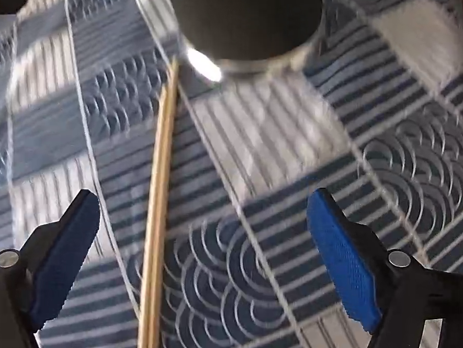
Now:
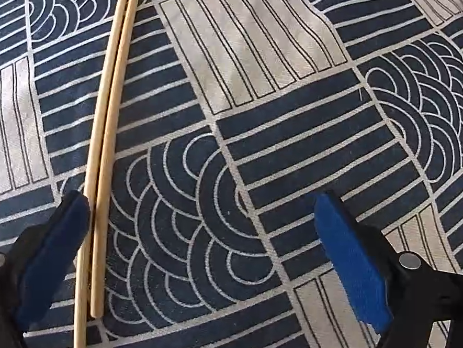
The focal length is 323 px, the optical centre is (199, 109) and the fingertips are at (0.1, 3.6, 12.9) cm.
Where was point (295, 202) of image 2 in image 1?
[303, 265]
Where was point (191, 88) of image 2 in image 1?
[220, 181]
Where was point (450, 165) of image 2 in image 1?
[440, 220]
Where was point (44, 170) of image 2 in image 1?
[111, 246]
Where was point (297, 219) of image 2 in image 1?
[304, 275]
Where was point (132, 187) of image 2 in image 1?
[179, 258]
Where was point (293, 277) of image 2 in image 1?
[300, 319]
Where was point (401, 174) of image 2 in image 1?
[392, 234]
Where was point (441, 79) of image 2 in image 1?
[434, 144]
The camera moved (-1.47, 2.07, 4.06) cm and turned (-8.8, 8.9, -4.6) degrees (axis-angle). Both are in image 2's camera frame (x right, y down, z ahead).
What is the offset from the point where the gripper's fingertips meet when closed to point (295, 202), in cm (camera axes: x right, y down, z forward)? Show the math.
Same point in image 1: (303, 265)
Lens distortion: too large to triangulate
Depth by eye ≈ 11.8 cm
Right of the camera ≈ 3.8 cm
Down from the camera ≈ 3.6 cm
From the fingertips = (right, down, depth) - fingertips = (3.8, 3.6, 11.8) - (0.1, 3.6, 12.9) = (3.7, 0.0, -1.1) cm
Would the fingertips close on that exact spot? maybe
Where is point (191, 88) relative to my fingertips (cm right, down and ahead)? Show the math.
Same point in image 1: (220, 181)
Lens distortion: small
Corrected for the turn = (220, 181) rotated by (8.8, -8.9, 4.6) degrees = (166, 130)
Shift in y = 130 - 88 = 42 px
Pixels from centre = 130 - 109 = 21 px
Depth = (focal length × move down - pixels from centre × move ahead) / shift = (323 × 2.07 - 21 × 4.06) / 42 = (668.61 - 85.26) / 42 = 583.35 / 42 = 13.9 cm
Right of the camera = (x - centre x) × depth / focal length = (191 - 199) × 13.9 / 323 = -0.3 cm
Down from the camera = (y - centre y) × depth / focal length = (88 - 109) × 13.9 / 323 = -0.9 cm
From the fingertips = (right, down, depth) - fingertips = (-0.3, -0.9, 13.9) - (0.1, 3.6, 12.9) = (-0.4, -4.5, 1.0) cm
Would the fingertips close on that exact spot? no
